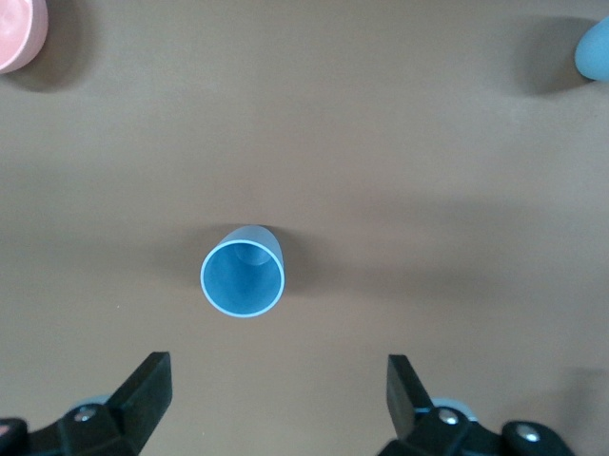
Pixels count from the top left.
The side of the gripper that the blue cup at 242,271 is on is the left.
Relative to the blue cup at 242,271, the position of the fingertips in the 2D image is lower.
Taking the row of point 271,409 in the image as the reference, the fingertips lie above it.
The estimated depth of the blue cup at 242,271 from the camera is 43.6 centimeters.
